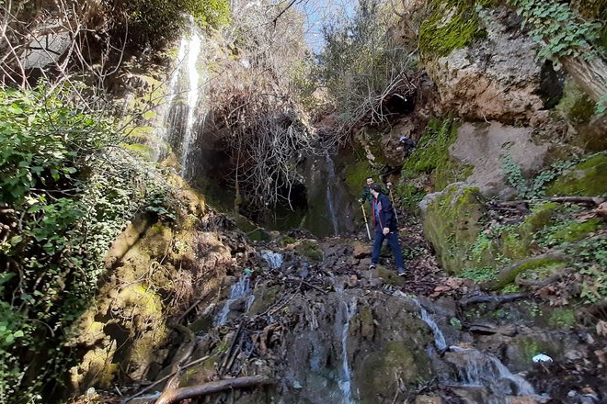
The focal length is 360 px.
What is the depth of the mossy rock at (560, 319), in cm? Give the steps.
Opposite edges: (548, 318), (577, 318)
Actual span ~ 35.0 cm
Span in pixels = 577 - 548 = 29 px
Distance from the camera = focal length * actual span / span in pixels = 360 * 35.0 / 29 = 434.5 cm
